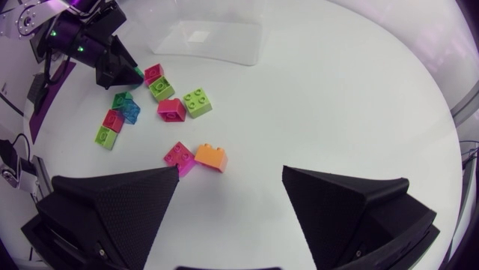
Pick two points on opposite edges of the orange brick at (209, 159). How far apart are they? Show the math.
True span ≈ 2.2 cm
Edges: (207, 166), (215, 148)
Apparent span = √((215 − 207)² + (166 − 148)²) = 20 px
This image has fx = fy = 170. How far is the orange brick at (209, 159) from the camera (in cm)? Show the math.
Depth = focal length × true span ÷ apparent span = 170 × 2.2 ÷ 20 = 18.7 cm
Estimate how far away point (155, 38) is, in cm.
29.2
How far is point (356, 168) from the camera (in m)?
0.19
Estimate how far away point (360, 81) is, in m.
0.25
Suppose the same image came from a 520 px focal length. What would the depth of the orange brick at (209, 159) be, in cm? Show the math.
Depth = focal length × true span ÷ apparent span = 520 × 2.2 ÷ 20 = 57.2 cm
